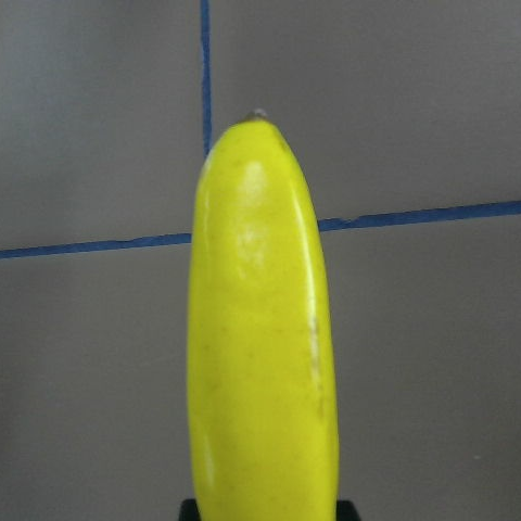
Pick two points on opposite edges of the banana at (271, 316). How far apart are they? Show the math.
Physical size ≈ 3.6 cm
Endpoints: (188, 321), (328, 314)
Size in the image = √((328 − 188)² + (321 − 314)²) = 140 px
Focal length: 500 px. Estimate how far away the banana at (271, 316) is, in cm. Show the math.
Distance from the camera = focal length × physical size ÷ size in the image = 500 × 3.6 ÷ 140 = 12.9 cm
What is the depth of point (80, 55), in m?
0.577
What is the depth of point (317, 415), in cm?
11.9
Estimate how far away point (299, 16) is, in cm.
46.2
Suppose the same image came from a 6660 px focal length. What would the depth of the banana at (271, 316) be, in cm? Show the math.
Distance from the camera = focal length × physical size ÷ size in the image = 6660 × 3.6 ÷ 140 = 171.3 cm
